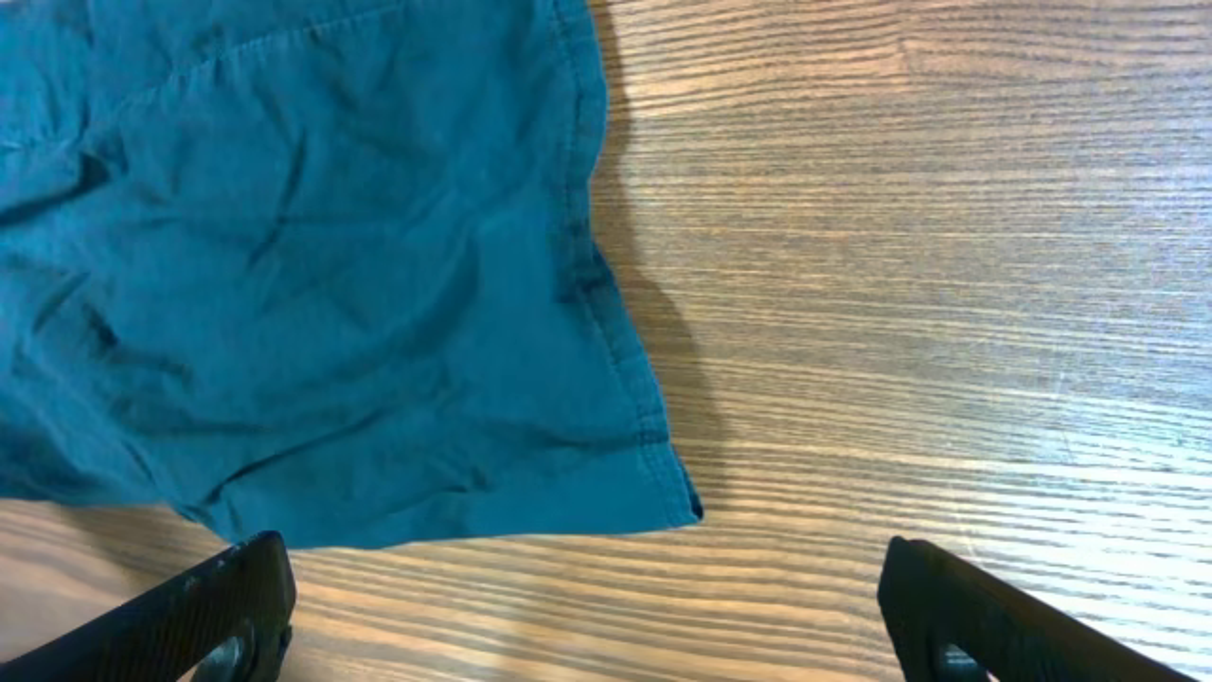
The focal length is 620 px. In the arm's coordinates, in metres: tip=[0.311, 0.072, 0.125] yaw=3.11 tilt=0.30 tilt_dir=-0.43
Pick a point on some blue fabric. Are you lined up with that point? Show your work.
Blue fabric: pixel (322, 353)
Going straight down, the gripper lands at: (706, 323)
Gap right in the image ≈ -0.167 m
Gap up in the image ≈ -0.028 m
Image right, in the arm's axes = (cos(yaw), sin(yaw)) = (cos(3.11), sin(3.11)) = (-1.000, 0.032)
Image up, in the arm's axes = (-sin(yaw), cos(yaw)) = (-0.032, -1.000)
Move = gap right × image right + gap up × image up = -0.167 × (-1.000, 0.032) + (-0.028) × (-0.032, -1.000) = (0.168, 0.023) m
New position = tip + move = (0.311, 0.072) + (0.168, 0.023) = (0.479, 0.095) m
Length of the move = √(0.168² + 0.023²) = 0.170 m
Lined up (within 0.02 m)? 0.170 ≥ 0.02, so no
